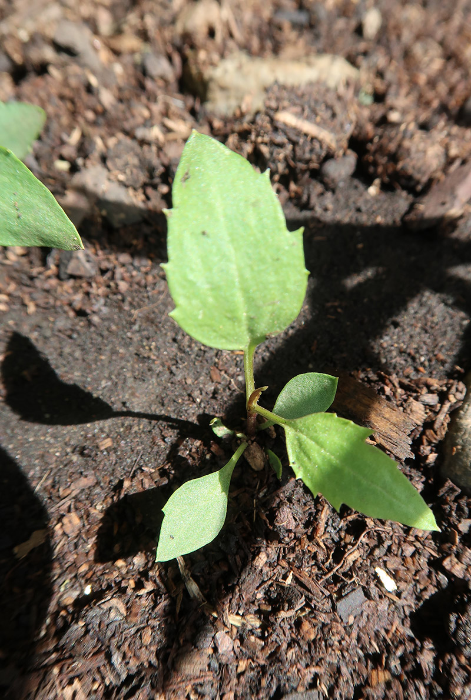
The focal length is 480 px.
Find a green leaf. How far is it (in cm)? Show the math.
Position in the image: (229, 251)
Endpoints: (206, 136), (250, 343)
Size in pixels = √((250 - 206)² + (343 - 136)²) = 212 px
Real size ≈ 3.7 cm
Distance = focal length · real size / size in pixels = 480 · 3.7 / 212 = 8.4 cm
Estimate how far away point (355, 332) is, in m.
0.125
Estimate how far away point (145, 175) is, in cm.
14.5
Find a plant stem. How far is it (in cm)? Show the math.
Position in the image: (249, 389)
Endpoints: (249, 345), (251, 437)
Size in pixels = √((251 - 249)² + (437 - 345)²) = 92 px
Real size ≈ 1.9 cm
Distance = focal length · real size / size in pixels = 480 · 1.9 / 92 = 9.9 cm
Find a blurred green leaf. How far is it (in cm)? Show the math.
Position in the image: (306, 395)
Endpoints: (273, 410), (338, 380)
Size in pixels = √((338 - 273)² + (410 - 380)²) = 72 px
Real size ≈ 1.4 cm
Distance = focal length · real size / size in pixels = 480 · 1.4 / 72 = 9.3 cm
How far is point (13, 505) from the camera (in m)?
0.105
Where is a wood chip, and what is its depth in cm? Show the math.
Position in the image: (375, 416)
Endpoints: (338, 384), (413, 453)
Size in pixels = √((413 - 338)² + (453 - 384)²) = 102 px
Real size ≈ 2.3 cm
Distance = focal length · real size / size in pixels = 480 · 2.3 / 102 = 10.8 cm
